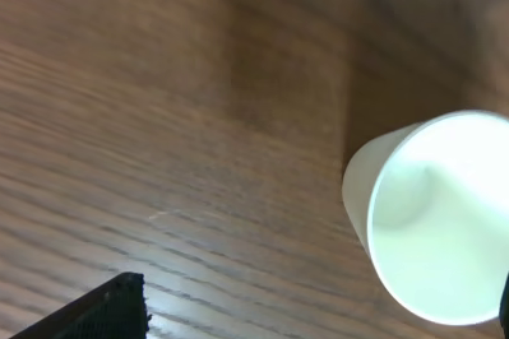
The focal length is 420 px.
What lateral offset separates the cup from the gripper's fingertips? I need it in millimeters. right by 73 millimeters
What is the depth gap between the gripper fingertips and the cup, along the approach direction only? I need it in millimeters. 114 millimeters
